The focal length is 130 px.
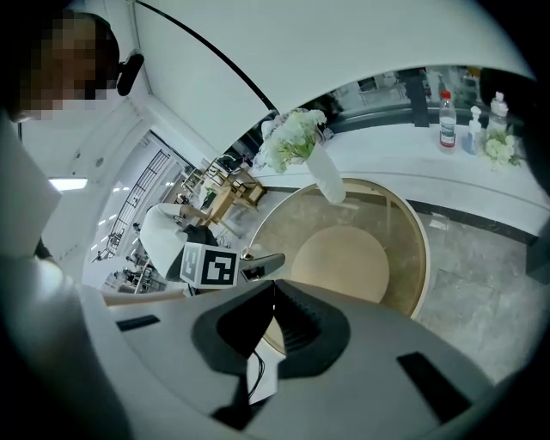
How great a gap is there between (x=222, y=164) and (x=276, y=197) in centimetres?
77.2

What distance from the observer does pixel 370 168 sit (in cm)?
54.9

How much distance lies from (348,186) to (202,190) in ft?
10.572

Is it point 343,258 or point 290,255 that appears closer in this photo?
point 343,258

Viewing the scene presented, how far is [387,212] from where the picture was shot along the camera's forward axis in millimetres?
376

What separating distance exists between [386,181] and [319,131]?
1.822 ft

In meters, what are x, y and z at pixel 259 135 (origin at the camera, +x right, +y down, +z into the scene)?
(-0.210, -1.131, 1.598)

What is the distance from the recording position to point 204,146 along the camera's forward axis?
2036mm

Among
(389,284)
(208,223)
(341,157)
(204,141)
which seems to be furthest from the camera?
(208,223)

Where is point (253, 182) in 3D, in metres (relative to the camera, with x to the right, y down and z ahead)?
(-0.328, -0.524, 1.866)

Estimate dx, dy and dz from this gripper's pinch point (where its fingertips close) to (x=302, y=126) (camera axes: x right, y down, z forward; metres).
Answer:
(0.062, -0.242, 0.128)

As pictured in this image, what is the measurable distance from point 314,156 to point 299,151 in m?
0.043

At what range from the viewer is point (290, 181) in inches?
48.06

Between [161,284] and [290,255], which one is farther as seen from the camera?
[161,284]

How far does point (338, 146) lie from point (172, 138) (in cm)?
342.4

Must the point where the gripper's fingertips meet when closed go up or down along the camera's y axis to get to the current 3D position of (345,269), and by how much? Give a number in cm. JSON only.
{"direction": "down", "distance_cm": 17.3}

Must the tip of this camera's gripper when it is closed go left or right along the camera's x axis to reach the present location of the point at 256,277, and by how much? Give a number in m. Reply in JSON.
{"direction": "left", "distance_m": 0.031}

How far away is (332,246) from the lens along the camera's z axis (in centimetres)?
61.9

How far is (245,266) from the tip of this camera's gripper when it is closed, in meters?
0.141

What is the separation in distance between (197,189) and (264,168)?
2.886 m

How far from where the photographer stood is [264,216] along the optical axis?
5.173 ft

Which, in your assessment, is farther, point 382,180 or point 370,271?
point 382,180

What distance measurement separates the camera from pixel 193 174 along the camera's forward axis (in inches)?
123.75

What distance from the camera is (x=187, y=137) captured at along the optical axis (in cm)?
184.3

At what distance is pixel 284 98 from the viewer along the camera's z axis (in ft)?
2.187

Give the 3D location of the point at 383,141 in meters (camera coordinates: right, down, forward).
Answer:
(0.550, -0.391, 0.491)

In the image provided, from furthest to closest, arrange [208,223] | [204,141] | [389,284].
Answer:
[208,223]
[204,141]
[389,284]
